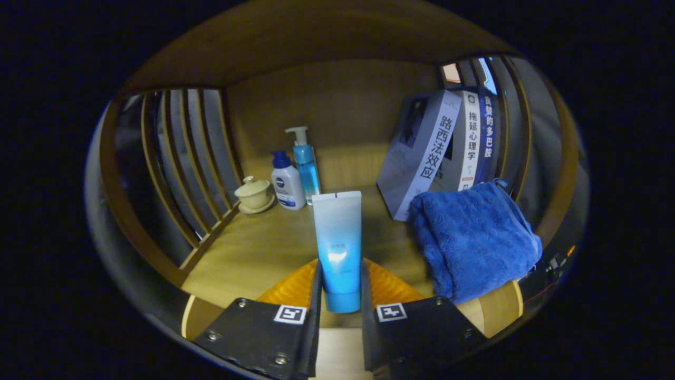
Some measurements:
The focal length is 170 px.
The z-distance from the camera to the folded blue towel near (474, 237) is 144 mm.
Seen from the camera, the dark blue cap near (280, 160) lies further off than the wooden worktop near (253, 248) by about 48 mm.
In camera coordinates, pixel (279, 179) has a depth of 308 mm.
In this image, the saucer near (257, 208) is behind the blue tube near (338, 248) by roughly 213 mm.
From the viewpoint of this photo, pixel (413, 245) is 227 mm away.
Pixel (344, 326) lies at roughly 129 mm from the camera.
